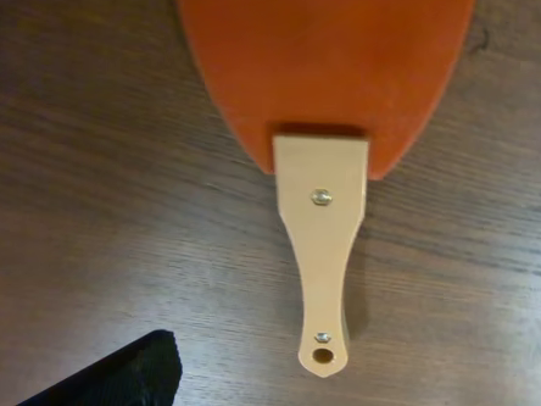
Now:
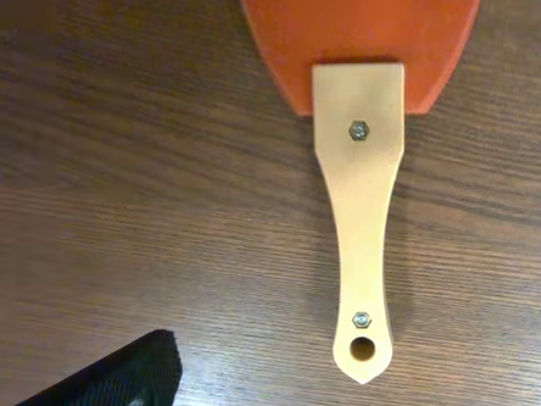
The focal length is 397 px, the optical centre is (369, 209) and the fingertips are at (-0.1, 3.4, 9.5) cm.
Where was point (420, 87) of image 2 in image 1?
[385, 155]
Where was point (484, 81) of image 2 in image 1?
[450, 141]
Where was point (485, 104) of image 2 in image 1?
[449, 163]
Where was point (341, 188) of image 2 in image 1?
[304, 242]
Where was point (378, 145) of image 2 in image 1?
[340, 210]
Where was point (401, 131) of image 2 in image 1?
[363, 198]
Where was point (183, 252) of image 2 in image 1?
[159, 268]
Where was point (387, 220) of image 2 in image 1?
[347, 265]
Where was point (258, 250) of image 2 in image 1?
[231, 269]
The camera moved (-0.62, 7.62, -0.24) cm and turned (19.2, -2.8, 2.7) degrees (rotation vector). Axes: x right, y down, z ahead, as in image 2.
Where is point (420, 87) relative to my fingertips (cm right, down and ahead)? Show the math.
In image 1: (385, 155)
Lens distortion: small
Without the rotation = (385, 155) rotated by (-19.2, 2.8, -2.7) degrees = (406, 288)
Parallax in y = 288 - 87 = 201 px
Pixels from centre = 288 - 209 = 79 px
Depth = (focal length · move down - pixels from centre · move ahead) / parallax = (397 · 7.62 - 79 · (-0.24)) / 201 = (3025.14 - (-18.96)) / 201 = 3044.1 / 201 = 15.1 cm
Right of the camera = (x - centre x) · depth / focal length = (420 - 369) · 15.1 / 397 = 1.9 cm
Down from the camera = (y - centre y) · depth / focal length = (87 - 209) · 15.1 / 397 = -4.6 cm
From the fingertips = (right, down, depth) - fingertips = (1.9, -4.6, 15.1) - (-0.1, 3.4, 9.5) = (2.0, -8.0, 5.6) cm
Between the fingers? no
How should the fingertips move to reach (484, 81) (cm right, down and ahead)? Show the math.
In image 1: (450, 141)
Lens distortion: small
Without the rotation = (450, 141) rotated by (-19.2, 2.8, -2.7) degrees = (470, 271)
Parallax in y = 271 - 81 = 190 px
Pixels from centre = 271 - 209 = 62 px
Depth = (focal length · move down - pixels from centre · move ahead) / parallax = (397 · 7.62 - 62 · (-0.24)) / 190 = (3025.14 - (-14.88)) / 190 = 3040.02 / 190 = 16.0 cm
Right of the camera = (x - centre x) · depth / focal length = (484 - 369) · 16.0 / 397 = 4.6 cm
Down from the camera = (y - centre y) · depth / focal length = (81 - 209) · 16.0 / 397 = -5.2 cm
From the fingertips = (right, down, depth) - fingertips = (4.6, -5.2, 16.0) - (-0.1, 3.4, 9.5) = (4.7, -8.6, 6.5) cm
Between the fingers? no
